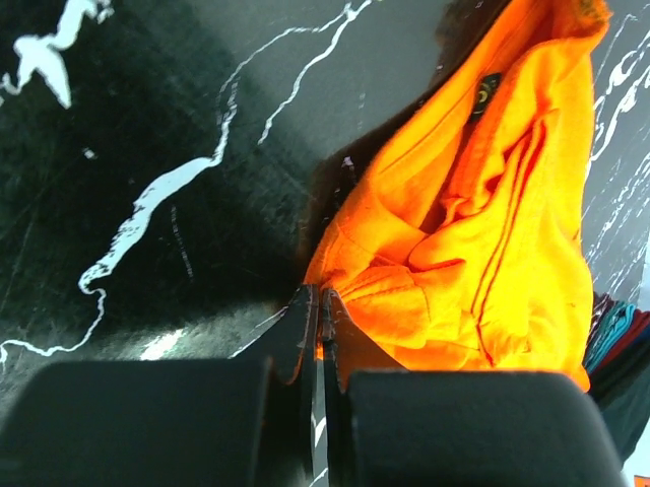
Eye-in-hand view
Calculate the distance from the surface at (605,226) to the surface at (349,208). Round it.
36 centimetres or so.

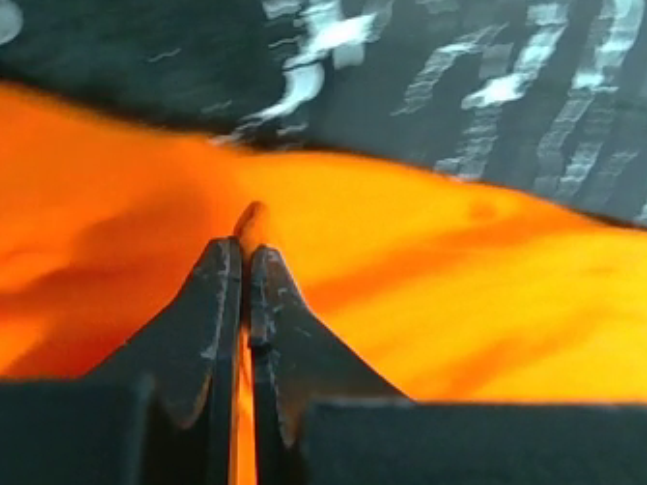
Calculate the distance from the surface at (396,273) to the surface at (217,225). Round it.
9 centimetres or so.

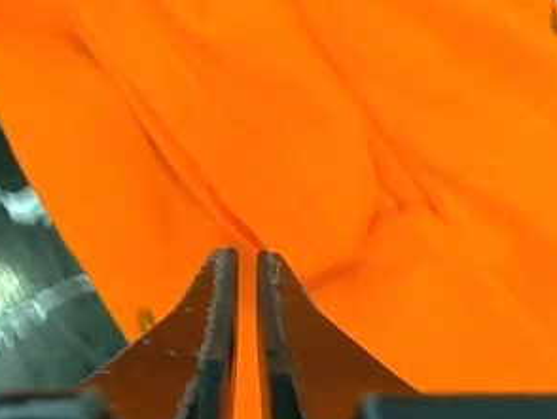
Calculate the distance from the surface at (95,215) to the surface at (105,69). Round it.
5 centimetres or so.

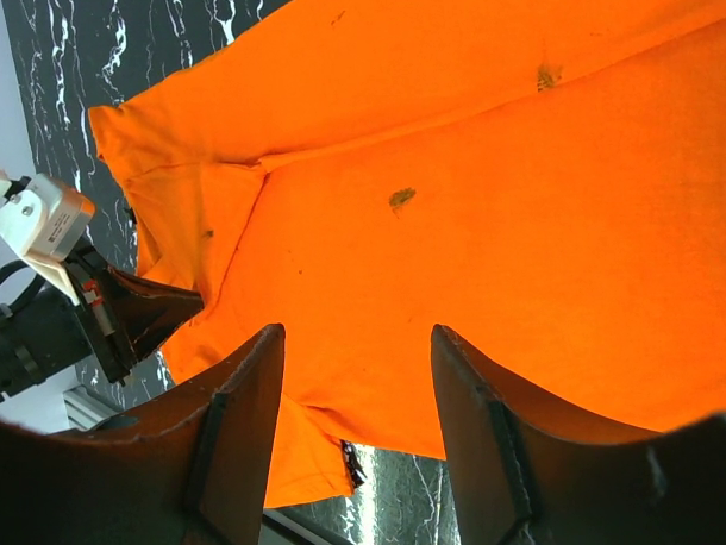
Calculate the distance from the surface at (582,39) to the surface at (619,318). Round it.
14 centimetres or so.

